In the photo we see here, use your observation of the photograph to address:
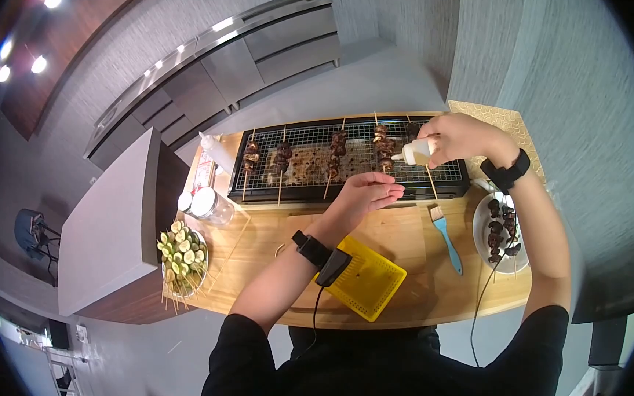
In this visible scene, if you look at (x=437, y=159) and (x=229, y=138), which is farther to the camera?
(x=229, y=138)

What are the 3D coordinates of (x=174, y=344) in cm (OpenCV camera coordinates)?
(-107.8, 109.4, 117.0)

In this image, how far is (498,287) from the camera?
1.130 feet

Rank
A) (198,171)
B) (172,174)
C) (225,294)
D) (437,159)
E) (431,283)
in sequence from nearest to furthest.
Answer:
1. (437,159)
2. (431,283)
3. (225,294)
4. (198,171)
5. (172,174)

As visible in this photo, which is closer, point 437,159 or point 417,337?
point 437,159

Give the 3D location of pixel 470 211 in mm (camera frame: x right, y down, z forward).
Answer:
(378, 33, 464)

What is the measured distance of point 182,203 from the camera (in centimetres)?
61.8

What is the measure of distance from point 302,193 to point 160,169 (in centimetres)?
67.5

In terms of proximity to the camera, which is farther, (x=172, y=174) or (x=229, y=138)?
(x=172, y=174)

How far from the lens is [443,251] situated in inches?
17.28

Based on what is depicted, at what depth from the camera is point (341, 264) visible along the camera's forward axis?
14.51 inches

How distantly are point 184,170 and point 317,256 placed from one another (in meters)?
0.913

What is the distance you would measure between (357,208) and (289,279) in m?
0.169

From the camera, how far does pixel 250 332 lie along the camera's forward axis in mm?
314

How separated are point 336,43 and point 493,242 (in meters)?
2.131

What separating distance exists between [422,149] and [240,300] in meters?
0.422

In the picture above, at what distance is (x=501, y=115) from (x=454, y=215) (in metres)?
0.420

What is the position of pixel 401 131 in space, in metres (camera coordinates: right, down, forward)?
(0.216, -0.171, 0.533)

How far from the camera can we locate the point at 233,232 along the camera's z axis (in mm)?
591

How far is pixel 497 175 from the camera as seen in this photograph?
0.870 feet

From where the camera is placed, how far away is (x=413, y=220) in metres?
0.481

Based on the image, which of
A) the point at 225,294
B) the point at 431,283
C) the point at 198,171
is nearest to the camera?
the point at 431,283

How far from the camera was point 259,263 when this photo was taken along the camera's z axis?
21.32 inches
